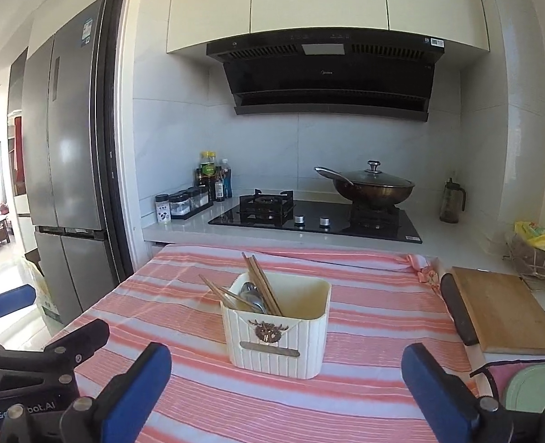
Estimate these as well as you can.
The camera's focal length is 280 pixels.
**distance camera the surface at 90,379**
About 36.3 cm

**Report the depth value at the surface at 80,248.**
About 109.3 cm

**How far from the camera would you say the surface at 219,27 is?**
About 89.7 cm

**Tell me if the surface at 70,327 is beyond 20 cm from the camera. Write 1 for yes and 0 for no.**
1

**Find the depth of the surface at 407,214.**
About 113.3 cm

